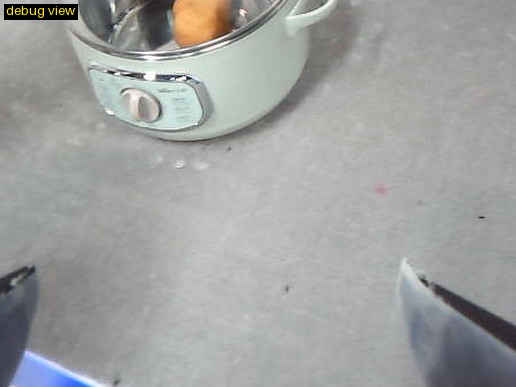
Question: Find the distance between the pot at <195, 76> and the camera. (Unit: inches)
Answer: Roughly 17.9 inches.

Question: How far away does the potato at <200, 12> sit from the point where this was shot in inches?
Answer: About 20.2 inches.

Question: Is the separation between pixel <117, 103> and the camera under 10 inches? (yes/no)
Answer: No

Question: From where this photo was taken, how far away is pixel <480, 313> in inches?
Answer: Its depth is about 4.4 inches.

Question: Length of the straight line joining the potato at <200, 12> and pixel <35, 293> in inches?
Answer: The distance is about 17.2 inches.

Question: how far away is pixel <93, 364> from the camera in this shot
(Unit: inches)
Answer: Close to 17.5 inches.

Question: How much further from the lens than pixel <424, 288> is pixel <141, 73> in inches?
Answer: Something like 13.0 inches.

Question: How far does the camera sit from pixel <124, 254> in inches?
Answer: Depth: 19.5 inches.

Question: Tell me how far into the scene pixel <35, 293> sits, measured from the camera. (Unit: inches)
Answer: Somewhere near 5.0 inches.

